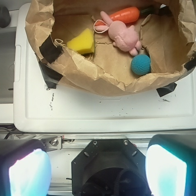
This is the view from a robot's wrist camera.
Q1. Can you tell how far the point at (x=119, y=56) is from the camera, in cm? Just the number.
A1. 28.4

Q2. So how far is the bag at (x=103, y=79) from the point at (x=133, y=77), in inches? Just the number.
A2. 5.5

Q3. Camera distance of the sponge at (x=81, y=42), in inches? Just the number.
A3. 9.8

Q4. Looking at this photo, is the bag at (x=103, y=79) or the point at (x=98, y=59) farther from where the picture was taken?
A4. point at (x=98, y=59)

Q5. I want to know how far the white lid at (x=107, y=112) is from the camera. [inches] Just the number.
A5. 10.7

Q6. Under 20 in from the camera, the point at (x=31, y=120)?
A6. yes

